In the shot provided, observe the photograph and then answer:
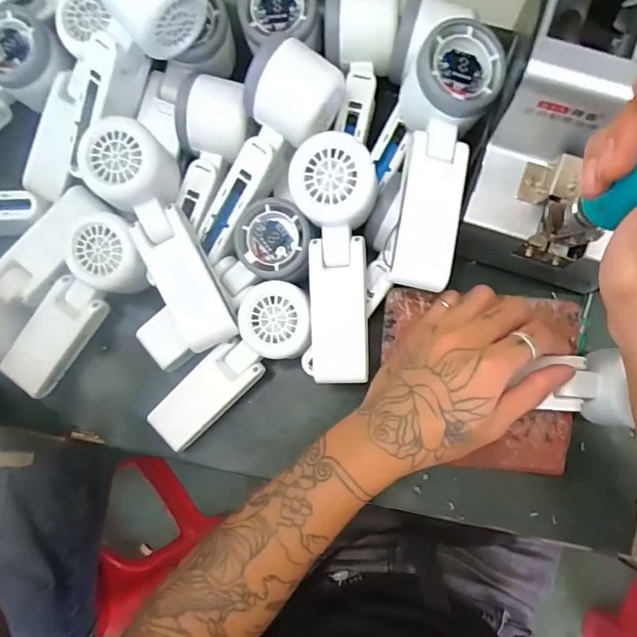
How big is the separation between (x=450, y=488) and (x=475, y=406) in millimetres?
132

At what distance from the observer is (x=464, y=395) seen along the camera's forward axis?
0.908ft

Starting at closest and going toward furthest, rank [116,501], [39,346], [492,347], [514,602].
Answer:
[492,347]
[39,346]
[514,602]
[116,501]

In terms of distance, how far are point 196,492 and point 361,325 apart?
91.2 cm

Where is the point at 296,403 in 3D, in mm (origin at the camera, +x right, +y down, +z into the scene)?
(-18, 78, 397)

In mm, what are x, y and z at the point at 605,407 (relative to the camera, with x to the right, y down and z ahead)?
(204, 66, 316)

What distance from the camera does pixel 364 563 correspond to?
474 mm

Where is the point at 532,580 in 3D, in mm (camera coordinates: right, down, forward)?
(247, 304, 486)

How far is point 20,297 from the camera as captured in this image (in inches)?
15.66

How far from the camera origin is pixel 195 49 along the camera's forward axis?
398 mm

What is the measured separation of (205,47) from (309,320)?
226mm

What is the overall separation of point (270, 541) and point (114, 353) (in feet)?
0.714

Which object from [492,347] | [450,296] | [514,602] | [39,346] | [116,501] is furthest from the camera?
[116,501]

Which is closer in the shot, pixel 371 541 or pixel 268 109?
pixel 268 109

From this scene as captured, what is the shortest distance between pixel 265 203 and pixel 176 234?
0.069 m

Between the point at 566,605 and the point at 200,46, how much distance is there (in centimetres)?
126.0

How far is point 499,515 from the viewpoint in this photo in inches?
14.48

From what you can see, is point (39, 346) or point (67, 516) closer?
point (39, 346)

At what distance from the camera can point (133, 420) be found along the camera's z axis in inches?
15.39

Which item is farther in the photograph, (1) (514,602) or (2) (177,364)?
(1) (514,602)

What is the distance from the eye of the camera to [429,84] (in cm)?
32.0

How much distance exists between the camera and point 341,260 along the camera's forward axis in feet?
1.112

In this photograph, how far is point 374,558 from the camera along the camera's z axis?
18.61 inches
